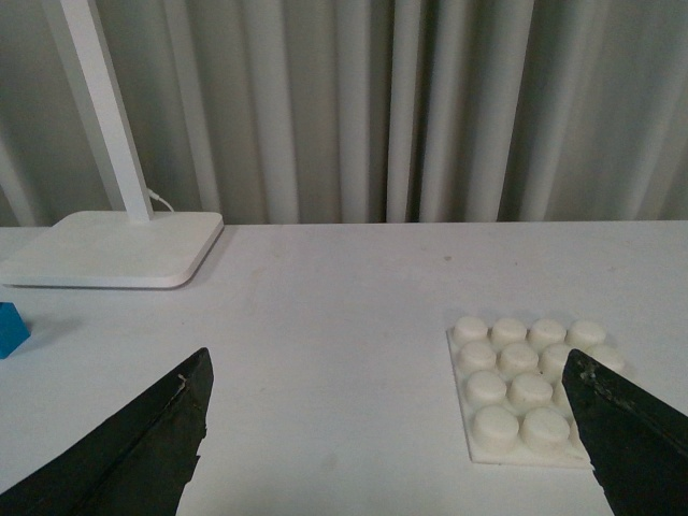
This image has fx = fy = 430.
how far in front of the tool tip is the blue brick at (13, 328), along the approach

208 mm

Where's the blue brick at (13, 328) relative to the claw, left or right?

left

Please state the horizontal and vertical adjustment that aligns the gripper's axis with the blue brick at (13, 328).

290 mm left and 159 mm down

